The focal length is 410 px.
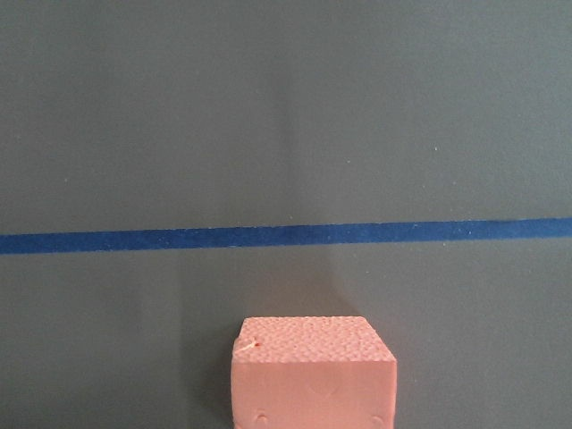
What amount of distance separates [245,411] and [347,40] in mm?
173

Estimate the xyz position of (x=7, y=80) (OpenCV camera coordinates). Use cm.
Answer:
(-13.7, -6.7, 20.3)

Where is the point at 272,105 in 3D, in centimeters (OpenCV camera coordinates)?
(-0.7, -5.5, 20.5)

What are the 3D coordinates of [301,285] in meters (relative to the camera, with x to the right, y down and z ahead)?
(0.008, 0.035, 0.207)

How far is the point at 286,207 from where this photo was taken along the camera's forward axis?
206mm

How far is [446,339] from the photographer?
0.208 m

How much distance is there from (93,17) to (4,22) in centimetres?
4.4

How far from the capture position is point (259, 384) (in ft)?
0.494

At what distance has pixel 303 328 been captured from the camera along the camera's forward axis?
0.621 ft

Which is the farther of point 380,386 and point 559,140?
point 559,140

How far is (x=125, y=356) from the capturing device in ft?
0.673

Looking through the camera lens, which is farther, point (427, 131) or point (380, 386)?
point (427, 131)

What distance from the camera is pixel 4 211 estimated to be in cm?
20.4

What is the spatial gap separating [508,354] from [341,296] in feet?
0.295

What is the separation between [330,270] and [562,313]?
0.393ft

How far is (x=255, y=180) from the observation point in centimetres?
20.5

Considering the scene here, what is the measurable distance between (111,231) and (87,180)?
2.7cm

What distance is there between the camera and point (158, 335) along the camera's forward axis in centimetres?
20.5

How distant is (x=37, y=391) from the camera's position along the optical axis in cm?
20.5

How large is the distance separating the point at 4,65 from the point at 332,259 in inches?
7.43

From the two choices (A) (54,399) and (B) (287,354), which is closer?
(B) (287,354)
